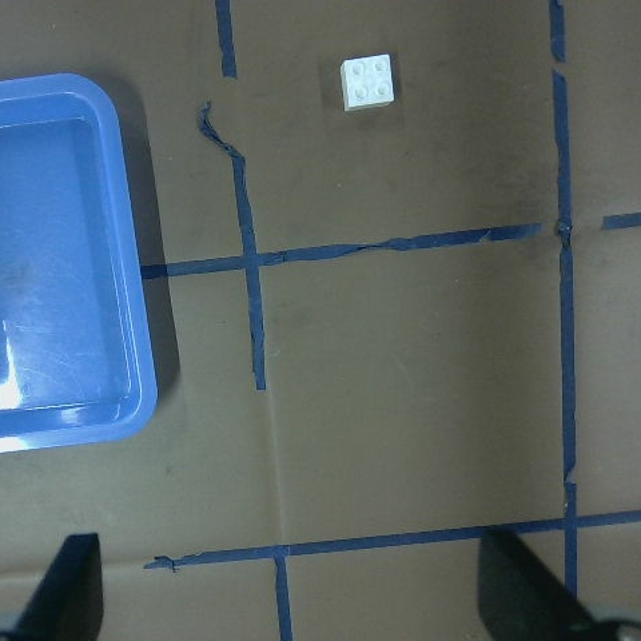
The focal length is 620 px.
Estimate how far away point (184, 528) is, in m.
0.511
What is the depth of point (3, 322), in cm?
48.5
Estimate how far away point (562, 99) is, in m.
0.453
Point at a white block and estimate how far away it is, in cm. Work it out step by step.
Location: (366, 76)
Edge pixels: (342, 85), (392, 79)
Size in pixels = sqrt((392 - 342)**2 + (85 - 79)**2) = 50 px
Actual size ~ 3.5 cm
Depth = focal length * actual size / size in pixels = 620 * 3.5 / 50 = 43.4 cm
